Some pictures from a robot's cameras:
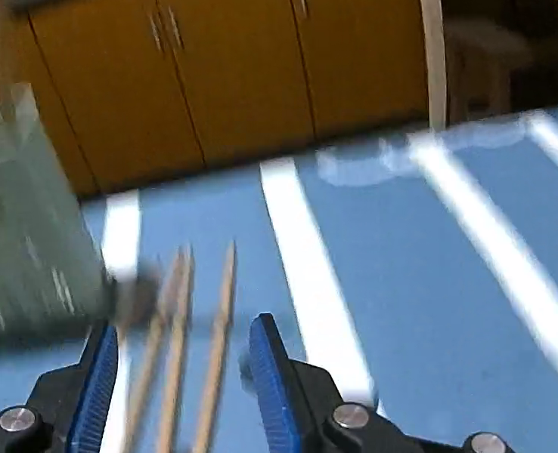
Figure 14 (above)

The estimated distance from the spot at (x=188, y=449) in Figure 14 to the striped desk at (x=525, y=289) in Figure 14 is 0.219m.
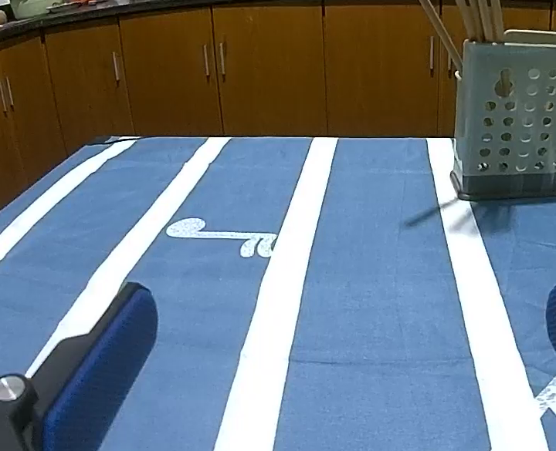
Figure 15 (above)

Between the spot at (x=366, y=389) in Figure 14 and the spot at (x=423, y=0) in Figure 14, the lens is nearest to the spot at (x=366, y=389) in Figure 14.
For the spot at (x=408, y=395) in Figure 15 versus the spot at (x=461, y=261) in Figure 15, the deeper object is the spot at (x=461, y=261) in Figure 15.
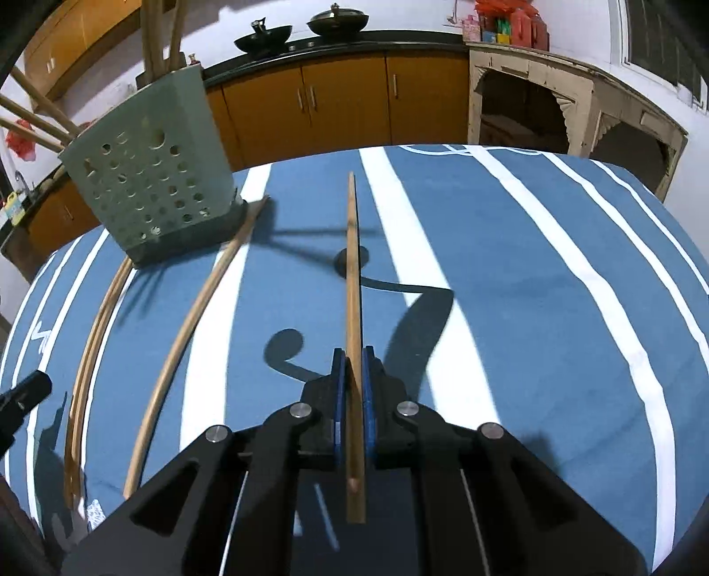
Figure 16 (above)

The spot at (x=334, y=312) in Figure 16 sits 0.154m from the camera.
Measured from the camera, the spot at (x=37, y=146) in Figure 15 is 1.738m away.
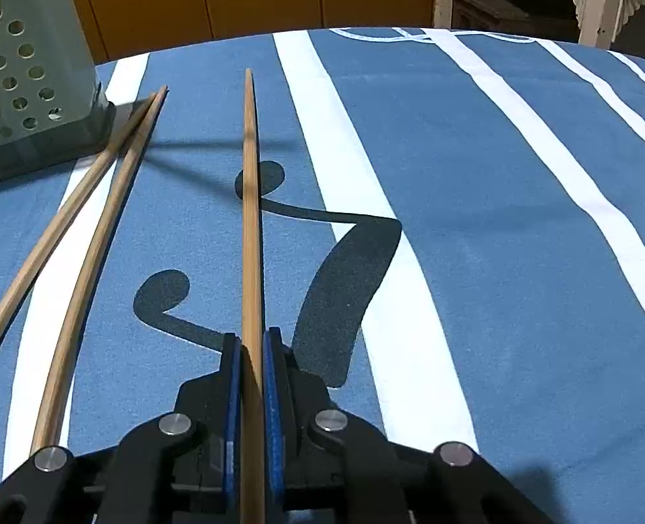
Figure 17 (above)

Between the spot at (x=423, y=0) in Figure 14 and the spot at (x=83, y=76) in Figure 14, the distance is 1.067m.
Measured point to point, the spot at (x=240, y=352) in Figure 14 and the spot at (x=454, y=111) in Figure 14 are 1.281m apart.
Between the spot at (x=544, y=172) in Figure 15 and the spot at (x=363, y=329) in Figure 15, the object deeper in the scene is the spot at (x=544, y=172) in Figure 15.
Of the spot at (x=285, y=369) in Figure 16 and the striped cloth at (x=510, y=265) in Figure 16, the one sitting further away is the striped cloth at (x=510, y=265) in Figure 16.
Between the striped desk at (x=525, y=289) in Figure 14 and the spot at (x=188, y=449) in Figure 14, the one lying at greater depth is the striped desk at (x=525, y=289) in Figure 14.
